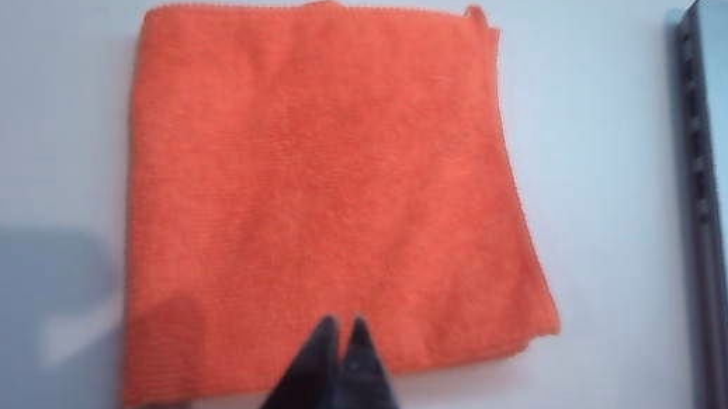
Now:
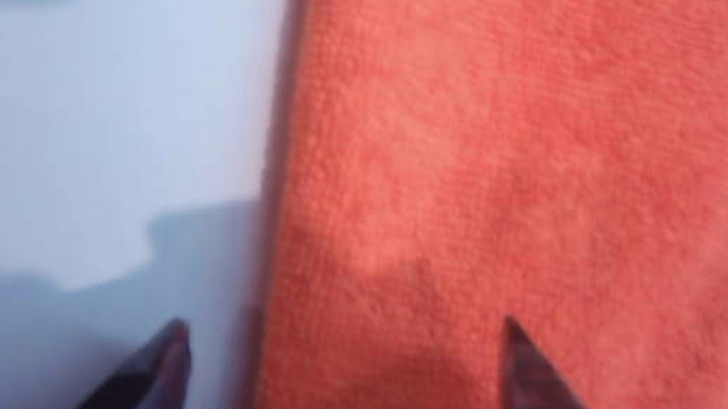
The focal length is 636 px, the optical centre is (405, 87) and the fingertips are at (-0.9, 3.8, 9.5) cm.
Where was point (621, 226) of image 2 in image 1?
[316, 223]
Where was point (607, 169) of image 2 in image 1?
[305, 196]
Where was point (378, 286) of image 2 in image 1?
[177, 285]
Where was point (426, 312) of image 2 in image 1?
[207, 293]
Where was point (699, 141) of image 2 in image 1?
[358, 167]
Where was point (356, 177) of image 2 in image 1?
[158, 234]
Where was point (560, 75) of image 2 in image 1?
[274, 156]
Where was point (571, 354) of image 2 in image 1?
[291, 295]
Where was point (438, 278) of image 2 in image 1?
[212, 274]
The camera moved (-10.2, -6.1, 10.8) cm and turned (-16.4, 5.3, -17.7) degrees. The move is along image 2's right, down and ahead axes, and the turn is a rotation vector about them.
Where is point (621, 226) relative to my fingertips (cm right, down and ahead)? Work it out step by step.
Match in image 1: (316, 223)
Lens distortion: small
Without the rotation = (316, 223) rotated by (16.4, -5.3, 17.7) degrees = (248, 0)
Shift in x = 248 - 621 = -373 px
Pixels from centre = 248 - 405 = -157 px
Depth = (focal length * move right - pixels from centre * move ahead) / shift = (636 * (-10.2) - (-157) * 10.8) / (-373) = (-6487.2 - (-1695.6)) / (-373) = -4791.6 / (-373) = 12.8 cm
Right of the camera = (x - centre x) * depth / focal length = (621 - 405) * 12.8 / 636 = 4.3 cm
Down from the camera = (y - centre y) * depth / focal length = (226 - 87) * 12.8 / 636 = 2.8 cm
Offset = (right, down, depth) - fingertips = (4.3, 2.8, 12.8) - (-0.9, 3.8, 9.5) = (5.2, -1.0, 3.3) cm
Between the fingers? no
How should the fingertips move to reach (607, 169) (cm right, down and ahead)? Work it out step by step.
Match in image 1: (305, 196)
Lens distortion: small
Without the rotation = (305, 196) rotated by (16.4, -5.3, 17.7) degrees = (243, -30)
Shift in x = 243 - 607 = -364 px
Pixels from centre = 243 - 405 = -162 px
Depth = (focal length * move right - pixels from centre * move ahead) / shift = (636 * (-10.2) - (-162) * 10.8) / (-364) = (-6487.2 - (-1749.6)) / (-364) = -4737.6 / (-364) = 13.0 cm
Right of the camera = (x - centre x) * depth / focal length = (607 - 405) * 13.0 / 636 = 4.1 cm
Down from the camera = (y - centre y) * depth / focal length = (169 - 87) * 13.0 / 636 = 1.7 cm
Offset = (right, down, depth) - fingertips = (4.1, 1.7, 13.0) - (-0.9, 3.8, 9.5) = (5.0, -2.1, 3.5) cm
Between the fingers? no
